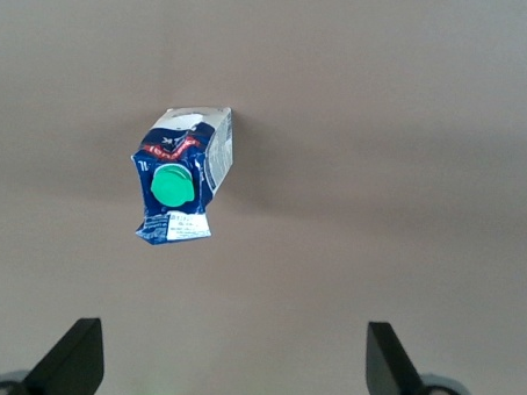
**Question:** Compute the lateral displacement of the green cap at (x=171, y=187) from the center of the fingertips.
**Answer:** Left: 6.3 cm

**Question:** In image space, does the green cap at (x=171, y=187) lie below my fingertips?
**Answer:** No

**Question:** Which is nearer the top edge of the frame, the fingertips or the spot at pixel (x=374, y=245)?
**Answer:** The spot at pixel (x=374, y=245)

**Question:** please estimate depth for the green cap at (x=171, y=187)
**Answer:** 35.1 cm

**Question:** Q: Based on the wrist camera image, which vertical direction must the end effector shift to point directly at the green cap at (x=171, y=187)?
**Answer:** Up

